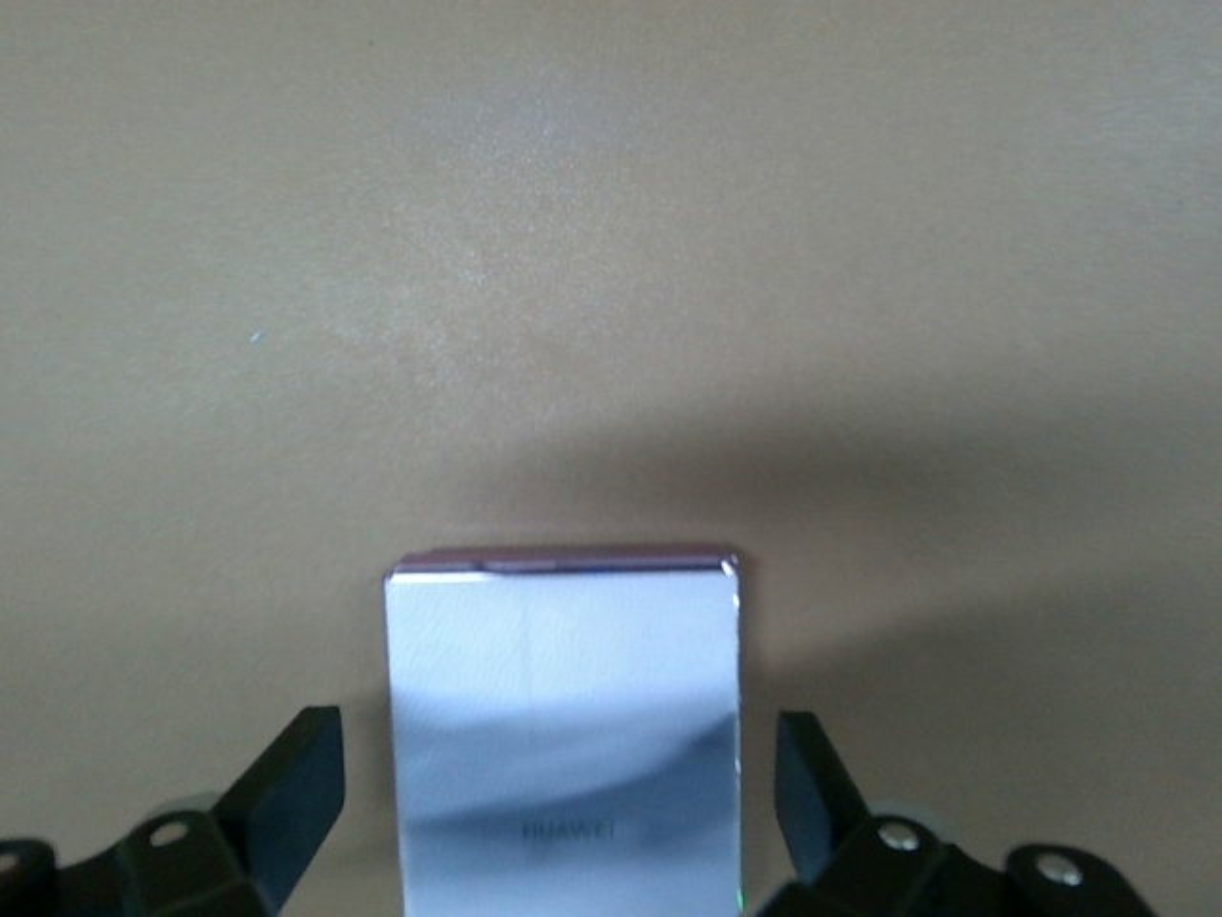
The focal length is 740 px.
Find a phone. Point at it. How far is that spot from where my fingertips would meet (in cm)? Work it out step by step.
Where the fingertips would meet: pixel (567, 730), depth ≈ 16.4 cm
Phone: pixel (566, 679), depth ≈ 15.4 cm
Forward = object depth - fingertip depth = 15.4 - 16.4 = -1.0 cm
Right of the fingertips ≈ 0.0 cm
Down from the fingertips ≈ -1.5 cm
Straight-line distance = sqrt(forward^2 + right^2 + down^2) = sqrt((-1.0)^2 + 0.0^2 + (-1.5)^2) = 1.8 cm
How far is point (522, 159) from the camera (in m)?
0.161
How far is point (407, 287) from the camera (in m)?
0.165
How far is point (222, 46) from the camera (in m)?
0.164
